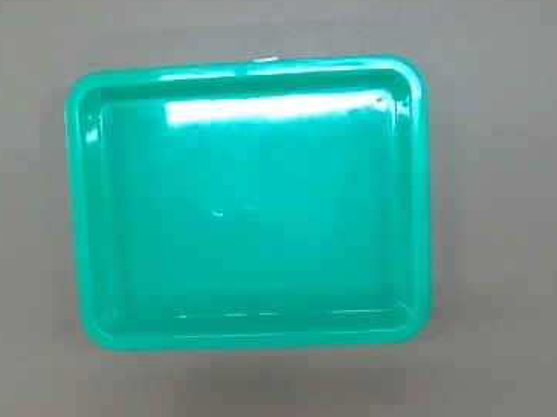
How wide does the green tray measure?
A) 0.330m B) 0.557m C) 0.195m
A)
